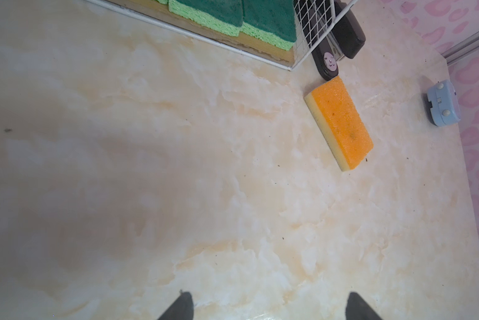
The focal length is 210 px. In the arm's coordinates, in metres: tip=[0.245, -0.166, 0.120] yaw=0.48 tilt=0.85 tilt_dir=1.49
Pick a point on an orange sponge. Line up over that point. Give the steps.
Orange sponge: at (330, 104)
Where the gripper would land: (200, 271)
Gap right in the image: about 0.158 m
Gap up in the image: about 0.195 m
Image right, in the arm's axes = (cos(yaw), sin(yaw)) = (cos(0.48), sin(0.48)) = (0.887, 0.462)
Image up, in the arm's axes = (-sin(yaw), cos(yaw)) = (-0.462, 0.887)
Move = gap right * image right + gap up * image up = 0.158 * (0.887, 0.462) + 0.195 * (-0.462, 0.887) = (0.050, 0.246) m
Goal = tip + move = (0.245, -0.166) + (0.050, 0.246) = (0.295, 0.080) m
Distance to move = sqrt(0.050^2 + 0.246^2) = 0.251 m
Lined up before moving (within 0.02 m)? 0.251 >= 0.02, so no
